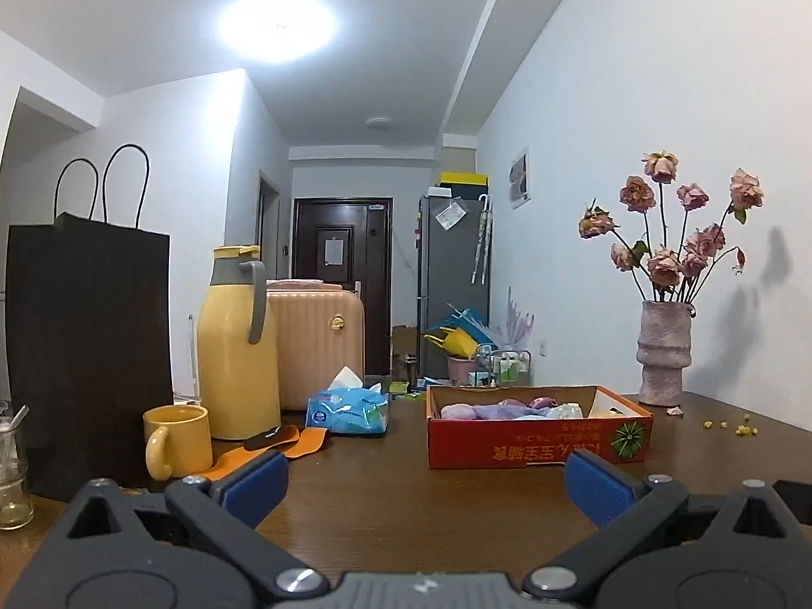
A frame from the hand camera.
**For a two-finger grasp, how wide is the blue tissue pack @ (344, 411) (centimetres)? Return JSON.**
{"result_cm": 7.8}

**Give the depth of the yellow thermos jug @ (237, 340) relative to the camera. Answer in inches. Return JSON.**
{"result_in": 24.8}

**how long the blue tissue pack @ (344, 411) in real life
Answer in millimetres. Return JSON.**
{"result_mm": 135}

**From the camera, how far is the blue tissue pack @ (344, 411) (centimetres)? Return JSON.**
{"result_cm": 70.6}

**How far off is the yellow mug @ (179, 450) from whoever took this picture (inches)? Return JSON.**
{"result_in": 18.8}

